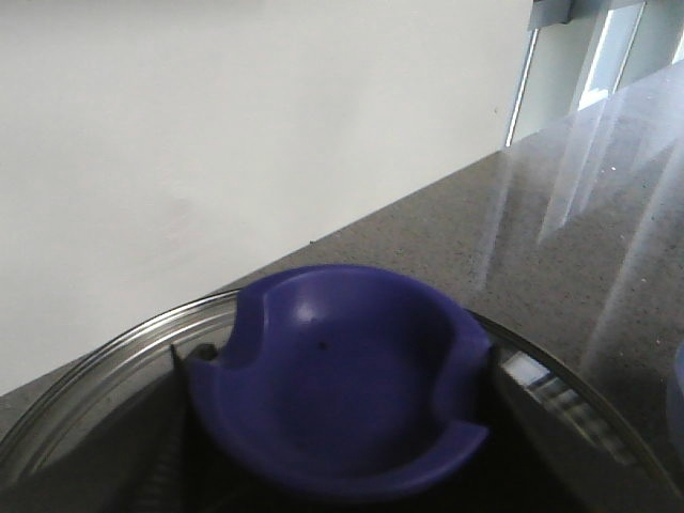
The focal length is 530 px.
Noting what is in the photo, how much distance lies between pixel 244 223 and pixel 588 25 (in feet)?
4.302

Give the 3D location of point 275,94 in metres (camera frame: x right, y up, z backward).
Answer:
(-0.052, 0.109, -0.409)

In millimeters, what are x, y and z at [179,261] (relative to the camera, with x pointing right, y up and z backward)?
(-126, -20, -407)

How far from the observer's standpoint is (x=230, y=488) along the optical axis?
4.02 inches

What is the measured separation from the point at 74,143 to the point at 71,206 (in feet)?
0.132

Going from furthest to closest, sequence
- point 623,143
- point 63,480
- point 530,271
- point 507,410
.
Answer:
1. point 623,143
2. point 530,271
3. point 507,410
4. point 63,480

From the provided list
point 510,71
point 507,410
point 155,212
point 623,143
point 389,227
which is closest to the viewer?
point 507,410

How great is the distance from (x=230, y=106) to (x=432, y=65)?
0.243m

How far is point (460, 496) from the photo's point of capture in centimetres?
9.6

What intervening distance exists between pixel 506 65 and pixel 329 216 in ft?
1.009

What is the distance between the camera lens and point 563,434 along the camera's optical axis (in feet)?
0.276

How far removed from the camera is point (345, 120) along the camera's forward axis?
47.8 cm

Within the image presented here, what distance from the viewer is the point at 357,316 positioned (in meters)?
0.121

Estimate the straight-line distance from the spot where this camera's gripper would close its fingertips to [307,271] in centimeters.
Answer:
2.6

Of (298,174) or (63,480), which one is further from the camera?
(298,174)

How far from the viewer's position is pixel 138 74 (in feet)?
1.078

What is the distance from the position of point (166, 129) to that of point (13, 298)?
14.2 centimetres

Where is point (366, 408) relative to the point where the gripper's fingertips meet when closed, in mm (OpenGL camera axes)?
(5, 0, 15)

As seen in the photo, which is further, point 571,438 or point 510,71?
point 510,71

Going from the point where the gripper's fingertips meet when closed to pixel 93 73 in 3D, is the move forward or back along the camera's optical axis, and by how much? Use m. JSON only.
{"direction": "forward", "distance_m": 0.194}

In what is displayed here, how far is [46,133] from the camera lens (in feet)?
1.002

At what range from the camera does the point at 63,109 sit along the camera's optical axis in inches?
12.08

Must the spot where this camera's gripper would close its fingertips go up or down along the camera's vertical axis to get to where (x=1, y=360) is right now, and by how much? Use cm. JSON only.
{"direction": "down", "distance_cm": 4.8}

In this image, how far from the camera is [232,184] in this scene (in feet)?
1.354

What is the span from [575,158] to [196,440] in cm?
73.4

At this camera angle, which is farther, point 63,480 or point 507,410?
point 507,410

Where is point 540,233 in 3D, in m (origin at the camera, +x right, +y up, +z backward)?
(0.211, 0.002, -0.565)
